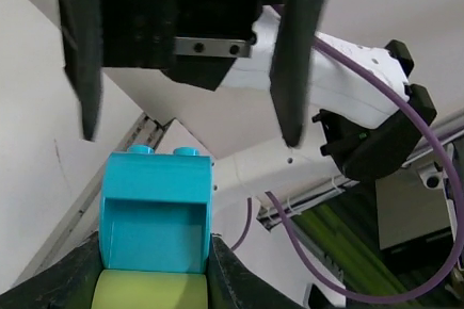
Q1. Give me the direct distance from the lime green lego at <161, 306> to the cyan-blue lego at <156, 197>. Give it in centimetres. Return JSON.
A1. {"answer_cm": 3.1}

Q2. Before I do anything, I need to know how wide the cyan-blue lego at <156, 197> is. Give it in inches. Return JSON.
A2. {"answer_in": 1.3}

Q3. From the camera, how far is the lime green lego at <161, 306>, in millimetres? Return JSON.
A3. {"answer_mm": 117}

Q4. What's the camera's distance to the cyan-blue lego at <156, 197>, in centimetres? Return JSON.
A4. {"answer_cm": 12.1}

